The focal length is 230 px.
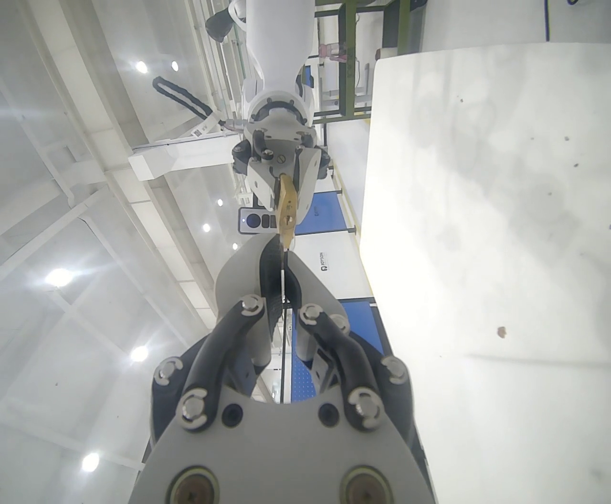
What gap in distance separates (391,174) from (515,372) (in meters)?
0.412

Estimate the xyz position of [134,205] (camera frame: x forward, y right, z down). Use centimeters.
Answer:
(351.9, -243.0, -76.3)

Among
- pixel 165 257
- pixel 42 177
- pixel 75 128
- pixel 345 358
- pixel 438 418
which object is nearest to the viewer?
pixel 345 358

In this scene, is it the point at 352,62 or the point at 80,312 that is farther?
the point at 80,312

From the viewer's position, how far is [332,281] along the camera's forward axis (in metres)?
2.951

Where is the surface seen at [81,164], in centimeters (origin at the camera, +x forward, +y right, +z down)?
(296.7, -285.7, -124.1)

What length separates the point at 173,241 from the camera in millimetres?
3907

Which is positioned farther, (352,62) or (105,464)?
(105,464)

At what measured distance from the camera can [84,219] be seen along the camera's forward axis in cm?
289.1

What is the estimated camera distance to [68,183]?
111.20 inches

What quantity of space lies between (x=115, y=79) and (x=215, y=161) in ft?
5.874

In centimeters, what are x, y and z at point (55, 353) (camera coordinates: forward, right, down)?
(249.9, -279.1, 118.9)

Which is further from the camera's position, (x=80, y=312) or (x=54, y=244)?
(x=80, y=312)

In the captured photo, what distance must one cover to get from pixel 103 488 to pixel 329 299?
16.003 ft

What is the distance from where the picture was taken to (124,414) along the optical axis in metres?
3.231

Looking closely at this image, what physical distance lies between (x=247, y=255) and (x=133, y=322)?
4.317m

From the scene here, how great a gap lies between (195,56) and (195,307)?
16.432ft

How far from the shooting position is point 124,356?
3.324m

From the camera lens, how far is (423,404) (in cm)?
40.6

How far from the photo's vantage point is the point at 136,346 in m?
3.526

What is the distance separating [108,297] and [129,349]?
0.899 m

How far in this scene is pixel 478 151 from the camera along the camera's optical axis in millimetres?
238

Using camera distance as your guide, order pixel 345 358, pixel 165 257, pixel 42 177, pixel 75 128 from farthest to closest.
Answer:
pixel 165 257, pixel 75 128, pixel 42 177, pixel 345 358
